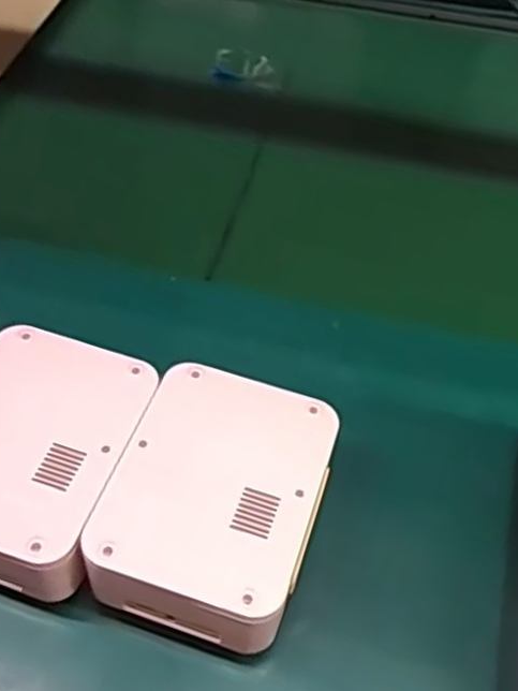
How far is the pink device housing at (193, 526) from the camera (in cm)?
40.7
